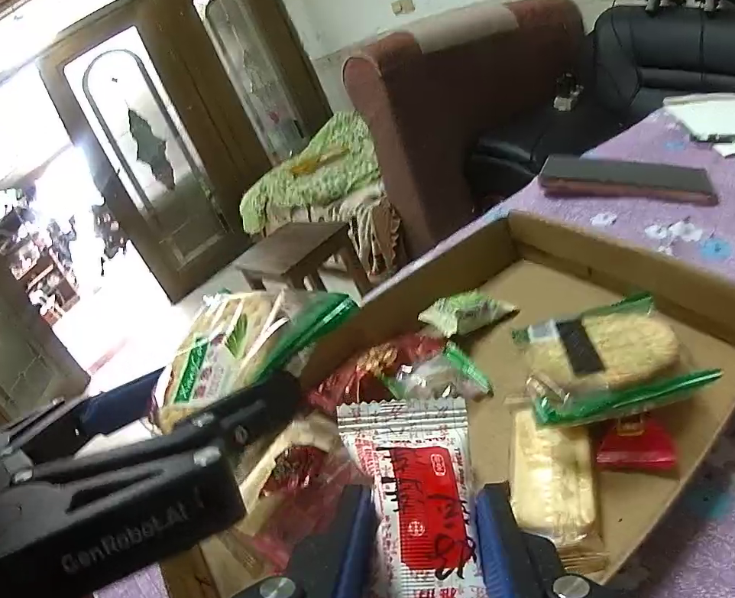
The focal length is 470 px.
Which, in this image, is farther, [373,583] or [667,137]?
[667,137]

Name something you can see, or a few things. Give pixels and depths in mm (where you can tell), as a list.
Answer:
- cardboard tray [725, 396]
- red-and-white sachet [419, 526]: 103 mm

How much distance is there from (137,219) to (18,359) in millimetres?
1126

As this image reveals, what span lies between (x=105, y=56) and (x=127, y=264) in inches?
71.61

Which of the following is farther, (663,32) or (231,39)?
(231,39)

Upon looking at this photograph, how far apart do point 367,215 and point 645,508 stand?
5.041 feet

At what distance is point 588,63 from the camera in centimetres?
136.8

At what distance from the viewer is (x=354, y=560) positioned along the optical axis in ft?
0.275

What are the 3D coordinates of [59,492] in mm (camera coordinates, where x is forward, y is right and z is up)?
(91, -79, -43)

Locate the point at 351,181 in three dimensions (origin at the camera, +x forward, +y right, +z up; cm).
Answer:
(183.3, -7.1, 46.8)

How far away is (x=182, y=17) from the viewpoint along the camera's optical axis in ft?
8.222

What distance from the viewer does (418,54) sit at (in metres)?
1.195

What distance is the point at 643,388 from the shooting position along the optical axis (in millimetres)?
160

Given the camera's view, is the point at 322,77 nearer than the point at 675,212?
No

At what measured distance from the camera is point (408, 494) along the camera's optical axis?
4.32 inches

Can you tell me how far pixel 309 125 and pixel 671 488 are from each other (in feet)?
11.183

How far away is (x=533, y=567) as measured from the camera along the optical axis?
7.5 cm

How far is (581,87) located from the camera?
1.408 m
